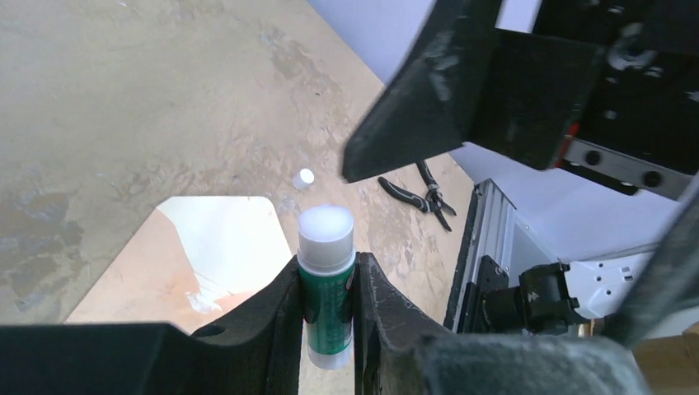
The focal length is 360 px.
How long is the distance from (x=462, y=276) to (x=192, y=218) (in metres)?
0.427

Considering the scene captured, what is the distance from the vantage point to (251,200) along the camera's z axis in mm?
389

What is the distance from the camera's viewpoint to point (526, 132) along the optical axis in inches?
5.93

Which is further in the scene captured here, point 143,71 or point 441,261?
point 441,261

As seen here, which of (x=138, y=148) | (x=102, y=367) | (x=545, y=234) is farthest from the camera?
(x=545, y=234)

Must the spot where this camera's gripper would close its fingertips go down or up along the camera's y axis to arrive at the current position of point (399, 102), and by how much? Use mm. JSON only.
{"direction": "up", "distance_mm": 58}

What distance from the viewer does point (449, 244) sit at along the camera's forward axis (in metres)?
0.590

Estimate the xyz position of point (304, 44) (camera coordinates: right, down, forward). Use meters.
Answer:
(-0.079, -0.244, 0.552)

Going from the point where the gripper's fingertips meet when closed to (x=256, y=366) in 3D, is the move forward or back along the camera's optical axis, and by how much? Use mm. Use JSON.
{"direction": "back", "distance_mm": 86}

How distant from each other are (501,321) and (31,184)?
0.573 meters

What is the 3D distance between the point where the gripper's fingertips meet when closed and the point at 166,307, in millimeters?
223

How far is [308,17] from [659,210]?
2.373 feet

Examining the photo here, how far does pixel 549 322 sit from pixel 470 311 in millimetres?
114

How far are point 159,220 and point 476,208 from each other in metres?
0.564

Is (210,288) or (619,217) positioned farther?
(619,217)

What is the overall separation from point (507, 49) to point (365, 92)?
1.568ft

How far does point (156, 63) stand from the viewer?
0.380m

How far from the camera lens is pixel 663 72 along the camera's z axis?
0.124m

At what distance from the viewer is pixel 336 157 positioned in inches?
19.69

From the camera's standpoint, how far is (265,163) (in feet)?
1.381

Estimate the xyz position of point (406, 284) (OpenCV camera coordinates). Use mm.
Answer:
(72, 117, 493)

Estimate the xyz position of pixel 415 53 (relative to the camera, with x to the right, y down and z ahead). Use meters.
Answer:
(0.021, -0.053, 0.126)

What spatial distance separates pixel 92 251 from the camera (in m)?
0.282

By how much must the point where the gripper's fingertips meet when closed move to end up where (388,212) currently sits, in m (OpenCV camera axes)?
(0.058, -0.006, 0.377)

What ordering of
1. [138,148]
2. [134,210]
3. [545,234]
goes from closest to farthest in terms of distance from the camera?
[134,210], [138,148], [545,234]

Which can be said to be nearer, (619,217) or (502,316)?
(502,316)

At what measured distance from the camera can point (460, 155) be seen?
73.4 centimetres
